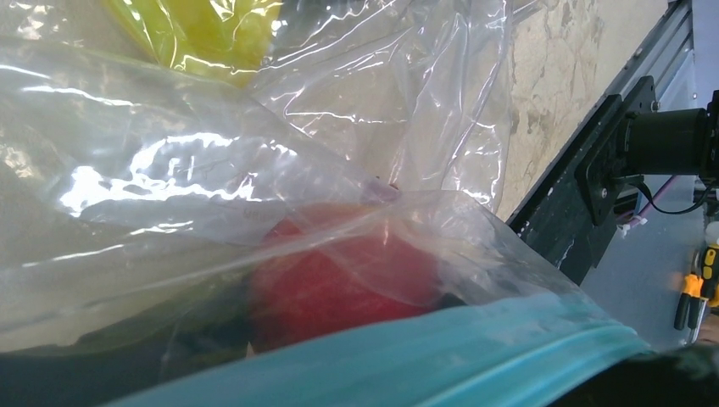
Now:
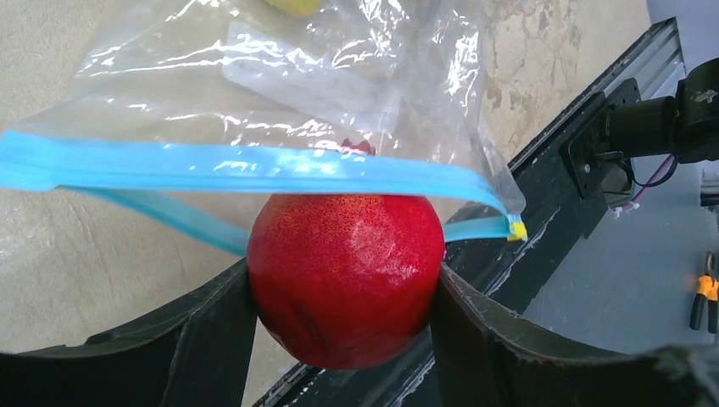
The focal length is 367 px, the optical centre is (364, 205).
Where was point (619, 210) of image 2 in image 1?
[626, 228]
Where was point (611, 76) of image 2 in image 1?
[625, 71]
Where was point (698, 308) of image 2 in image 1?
[682, 307]
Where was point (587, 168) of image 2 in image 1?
[603, 192]
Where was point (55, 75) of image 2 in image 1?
out of view
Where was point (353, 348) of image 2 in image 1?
moved
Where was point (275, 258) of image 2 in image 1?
moved
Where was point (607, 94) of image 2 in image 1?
[623, 97]
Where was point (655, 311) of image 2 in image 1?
[648, 321]
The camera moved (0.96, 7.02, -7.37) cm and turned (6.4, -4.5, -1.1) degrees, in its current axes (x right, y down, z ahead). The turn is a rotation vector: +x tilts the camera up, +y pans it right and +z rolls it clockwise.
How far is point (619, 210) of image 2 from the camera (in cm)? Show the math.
Same point in image 1: (626, 228)
Lens distortion: small
With the camera's turn undone = (626, 228) rotated by (-6.4, 4.5, 1.1) degrees = (676, 278)
Parallax in y = 278 - 210 = 68 px
Pixels from centre = 278 - 205 = 73 px
Depth = (focal length × move down - pixels from centre × move ahead) / parallax = (367 × 7.02 - 73 × (-7.37)) / 68 = (2576.34 - (-538.01)) / 68 = 3114.35 / 68 = 45.8 cm
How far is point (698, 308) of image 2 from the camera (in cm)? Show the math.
Same point in image 1: (682, 307)
Lens distortion: small
With the camera's turn undone = (682, 307) rotated by (-6.4, 4.5, 1.1) degrees = (749, 370)
Parallax in y = 370 - 308 = 62 px
Pixels from centre = 370 - 205 = 165 px
Depth = (focal length × move down - pixels from centre × move ahead) / parallax = (367 × 7.02 - 165 × (-7.37)) / 62 = (2576.34 - (-1216.05)) / 62 = 3792.39 / 62 = 61.2 cm
